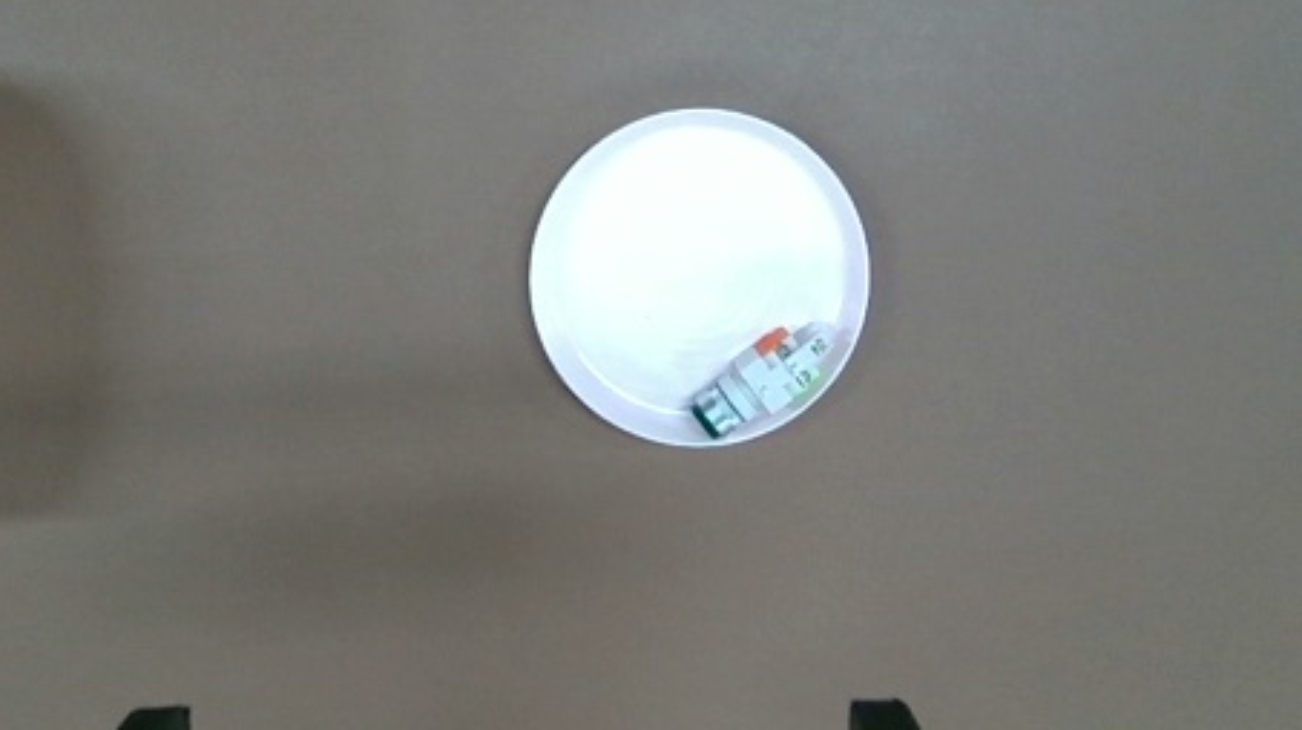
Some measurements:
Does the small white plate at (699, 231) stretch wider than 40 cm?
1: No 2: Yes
1: No

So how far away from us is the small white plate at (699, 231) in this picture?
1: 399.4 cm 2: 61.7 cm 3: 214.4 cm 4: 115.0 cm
2: 61.7 cm

